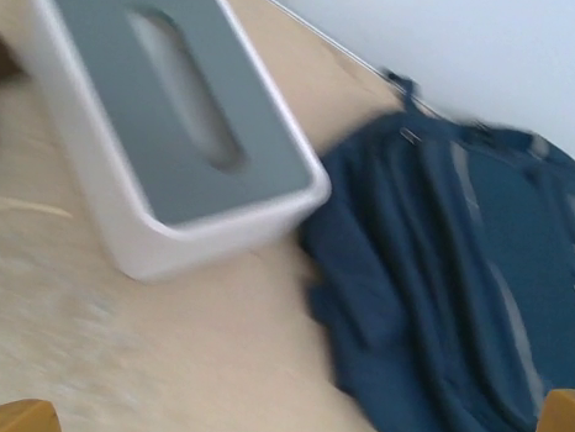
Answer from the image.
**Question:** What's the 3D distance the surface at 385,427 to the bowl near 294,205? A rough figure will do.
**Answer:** No bowl visible.

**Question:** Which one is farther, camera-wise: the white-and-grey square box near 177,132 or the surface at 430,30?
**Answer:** The surface at 430,30.

